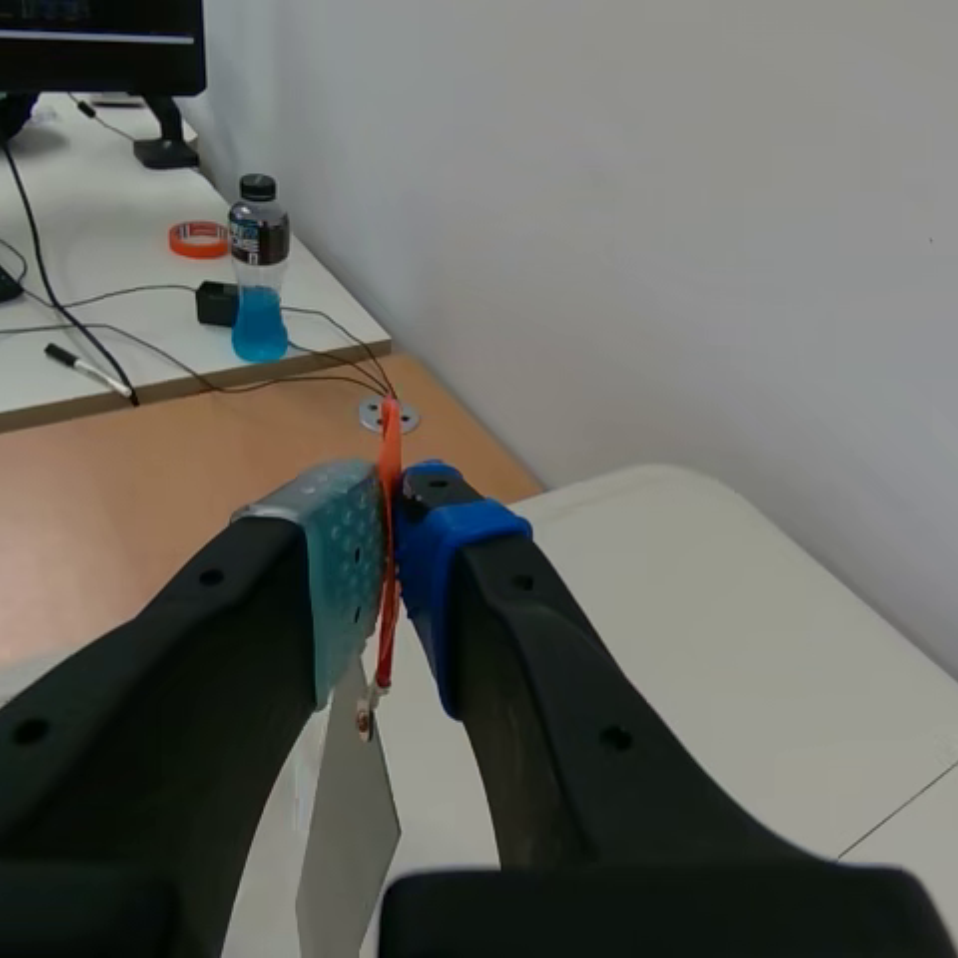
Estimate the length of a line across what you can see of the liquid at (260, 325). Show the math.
Actual span ≈ 9.2 cm
Edges: (260, 288), (260, 362)
Span in pixels = 362 - 288 = 74 px
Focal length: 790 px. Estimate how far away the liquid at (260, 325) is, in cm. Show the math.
Distance = focal length * actual span / span in pixels = 790 * 9.2 / 74 = 98.2 cm
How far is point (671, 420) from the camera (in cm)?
71.6
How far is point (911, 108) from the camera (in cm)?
47.7
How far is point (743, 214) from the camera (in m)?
0.595
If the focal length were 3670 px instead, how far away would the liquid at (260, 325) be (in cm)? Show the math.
Distance = focal length * actual span / span in pixels = 3670 * 9.2 / 74 = 456.3 cm
